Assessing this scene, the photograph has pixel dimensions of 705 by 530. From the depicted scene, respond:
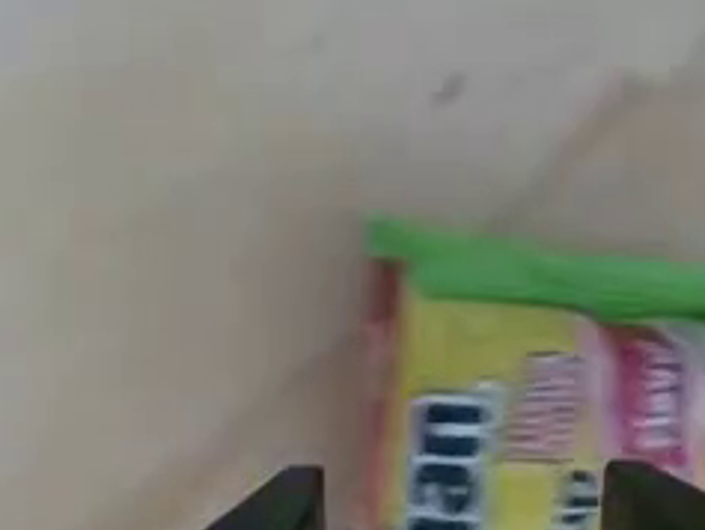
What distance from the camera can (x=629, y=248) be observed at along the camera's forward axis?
0.18 m

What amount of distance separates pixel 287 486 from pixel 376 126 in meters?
0.09

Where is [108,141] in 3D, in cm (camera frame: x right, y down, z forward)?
(-4.0, -2.0, 16.0)

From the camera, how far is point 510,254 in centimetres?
15.5

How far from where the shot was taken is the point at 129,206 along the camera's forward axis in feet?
0.53

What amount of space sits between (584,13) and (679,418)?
2.88 inches

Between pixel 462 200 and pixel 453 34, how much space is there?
29mm

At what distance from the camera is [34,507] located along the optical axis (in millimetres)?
168

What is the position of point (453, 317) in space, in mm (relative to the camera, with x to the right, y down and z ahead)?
(16, 8, 149)

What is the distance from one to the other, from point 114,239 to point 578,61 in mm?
88

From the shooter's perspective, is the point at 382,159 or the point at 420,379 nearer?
the point at 420,379

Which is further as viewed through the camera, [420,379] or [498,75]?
[498,75]

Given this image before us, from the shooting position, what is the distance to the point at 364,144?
0.555 feet

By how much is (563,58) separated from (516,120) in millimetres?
14

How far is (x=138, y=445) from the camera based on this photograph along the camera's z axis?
17.0 centimetres

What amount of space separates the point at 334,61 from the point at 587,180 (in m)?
0.05

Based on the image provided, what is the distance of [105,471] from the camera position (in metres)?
0.17

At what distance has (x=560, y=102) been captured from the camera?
0.577 feet

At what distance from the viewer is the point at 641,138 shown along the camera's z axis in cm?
18.1

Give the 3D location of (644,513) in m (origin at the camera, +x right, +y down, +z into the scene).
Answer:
(0.028, 0.024, 0.090)
